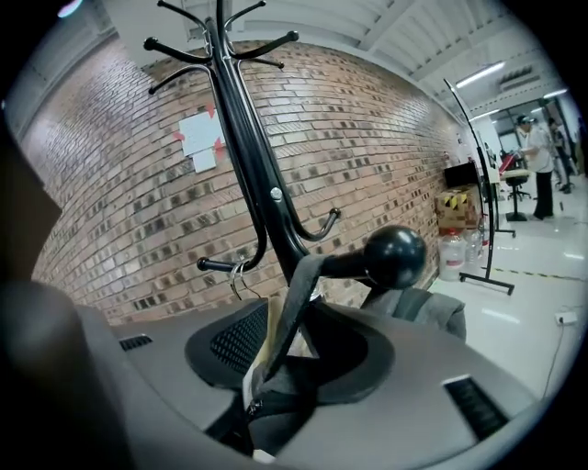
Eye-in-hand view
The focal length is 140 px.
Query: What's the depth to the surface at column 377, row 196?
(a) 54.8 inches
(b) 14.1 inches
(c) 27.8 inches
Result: c
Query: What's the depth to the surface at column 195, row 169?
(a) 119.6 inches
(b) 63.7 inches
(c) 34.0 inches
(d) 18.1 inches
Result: d
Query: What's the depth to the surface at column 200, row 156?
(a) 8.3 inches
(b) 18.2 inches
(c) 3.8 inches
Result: b
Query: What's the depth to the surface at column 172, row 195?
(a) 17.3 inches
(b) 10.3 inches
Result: a
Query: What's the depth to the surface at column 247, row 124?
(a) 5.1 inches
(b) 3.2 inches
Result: a
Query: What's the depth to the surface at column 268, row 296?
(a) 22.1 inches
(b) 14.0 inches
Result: a
